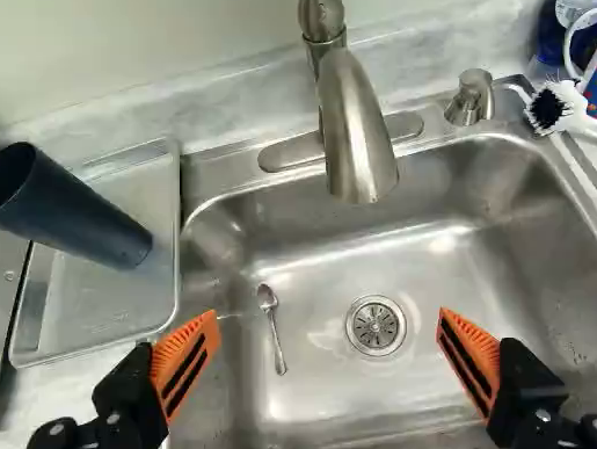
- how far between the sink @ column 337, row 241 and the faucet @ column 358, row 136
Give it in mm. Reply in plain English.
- The distance of the sink @ column 337, row 241 from the faucet @ column 358, row 136 is about 389 millimetres.
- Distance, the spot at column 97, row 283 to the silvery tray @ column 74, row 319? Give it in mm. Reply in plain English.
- distance from the spot at column 97, row 283 to the silvery tray @ column 74, row 319 is roughly 53 millimetres
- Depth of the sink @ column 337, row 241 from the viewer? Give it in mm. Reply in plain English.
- In this image, the depth of the sink @ column 337, row 241 is roughly 559 millimetres.
